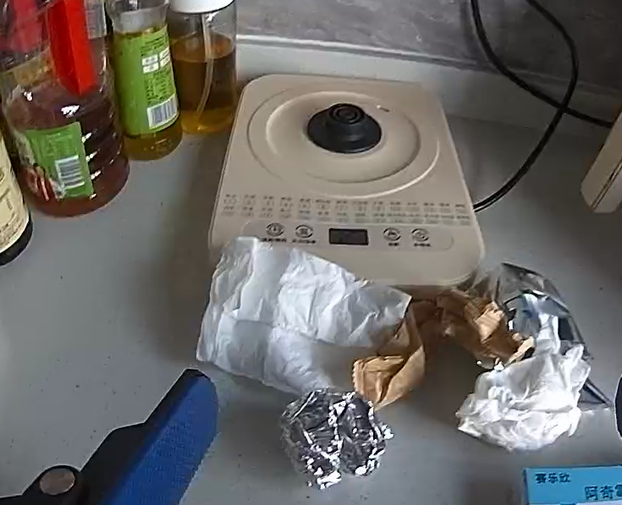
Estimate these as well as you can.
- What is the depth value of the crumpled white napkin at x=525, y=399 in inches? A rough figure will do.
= 9
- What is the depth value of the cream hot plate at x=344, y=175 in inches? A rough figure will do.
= 14
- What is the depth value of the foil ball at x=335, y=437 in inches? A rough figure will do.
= 9
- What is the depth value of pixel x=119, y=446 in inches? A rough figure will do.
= 3
